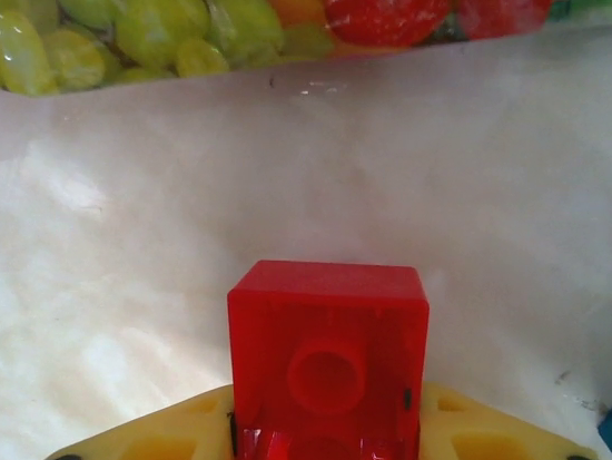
- d(the spot at pixel (403, 101), the red lego near (329, 361)) (millimeters): 54
- depth of the red lego near (329, 361) (millimeters): 67
- real distance the spot at pixel (220, 12) to the spot at pixel (420, 215) (millimeters): 54
